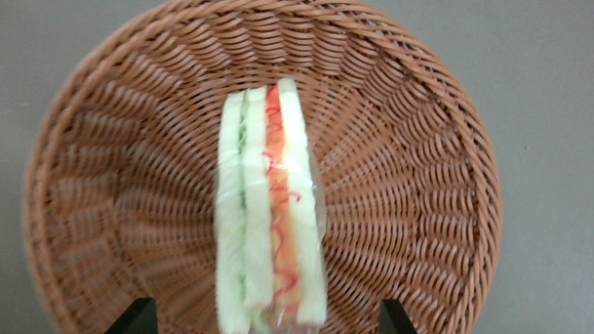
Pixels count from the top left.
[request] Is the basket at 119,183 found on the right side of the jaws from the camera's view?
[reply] nope
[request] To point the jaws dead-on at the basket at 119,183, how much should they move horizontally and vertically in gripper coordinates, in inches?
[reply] left 4.5 in / up 1.4 in
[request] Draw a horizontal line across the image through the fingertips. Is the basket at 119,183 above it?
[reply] yep
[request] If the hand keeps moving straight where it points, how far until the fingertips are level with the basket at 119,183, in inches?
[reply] 4.4 in
